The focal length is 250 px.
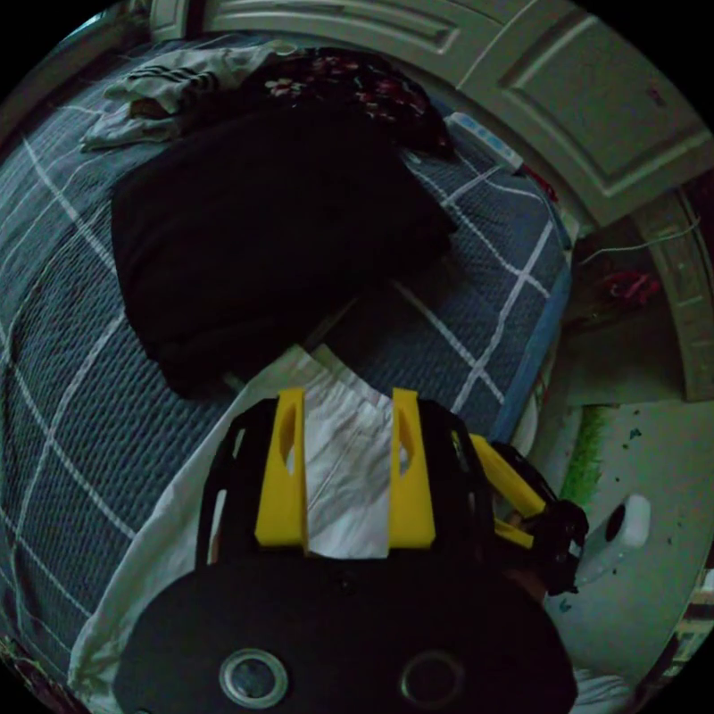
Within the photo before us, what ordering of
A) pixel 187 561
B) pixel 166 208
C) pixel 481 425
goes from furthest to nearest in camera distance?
pixel 481 425 → pixel 166 208 → pixel 187 561

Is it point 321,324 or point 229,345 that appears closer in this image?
point 229,345

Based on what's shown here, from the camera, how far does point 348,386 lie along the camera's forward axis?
266mm

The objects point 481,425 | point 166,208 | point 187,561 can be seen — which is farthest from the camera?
point 481,425

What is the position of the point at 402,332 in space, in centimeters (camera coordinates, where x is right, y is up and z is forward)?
(5.6, 3.0, 30.3)

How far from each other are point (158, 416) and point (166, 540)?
0.131m

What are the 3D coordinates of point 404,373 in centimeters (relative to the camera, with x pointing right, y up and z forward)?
(5.6, -1.9, 29.3)

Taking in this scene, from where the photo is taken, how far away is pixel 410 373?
0.296 m

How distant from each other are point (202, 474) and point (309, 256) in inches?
9.03

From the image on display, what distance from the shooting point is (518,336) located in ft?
1.223

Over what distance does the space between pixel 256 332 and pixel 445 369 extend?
0.229 meters

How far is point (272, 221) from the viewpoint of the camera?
0.228 metres

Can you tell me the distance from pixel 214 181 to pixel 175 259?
0.335 ft

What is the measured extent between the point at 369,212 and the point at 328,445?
0.845 feet

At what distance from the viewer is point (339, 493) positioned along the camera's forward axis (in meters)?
0.236

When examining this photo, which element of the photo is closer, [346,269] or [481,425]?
[346,269]

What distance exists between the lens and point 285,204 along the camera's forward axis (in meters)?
0.234

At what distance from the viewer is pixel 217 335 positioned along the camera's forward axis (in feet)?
0.704

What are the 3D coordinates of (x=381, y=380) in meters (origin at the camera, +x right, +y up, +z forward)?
(0.028, -0.026, 0.281)

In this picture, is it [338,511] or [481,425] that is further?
[481,425]

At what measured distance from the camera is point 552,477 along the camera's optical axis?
958 millimetres

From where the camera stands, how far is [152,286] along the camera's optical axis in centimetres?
19.4

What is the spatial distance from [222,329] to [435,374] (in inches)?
9.69
